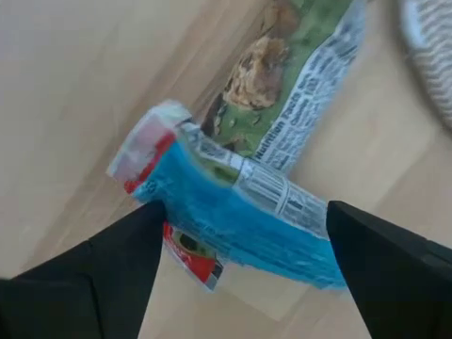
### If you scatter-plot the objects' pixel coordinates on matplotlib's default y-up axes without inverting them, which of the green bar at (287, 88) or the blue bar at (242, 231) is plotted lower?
The green bar

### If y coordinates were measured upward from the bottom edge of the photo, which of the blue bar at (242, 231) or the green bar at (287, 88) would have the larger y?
The green bar

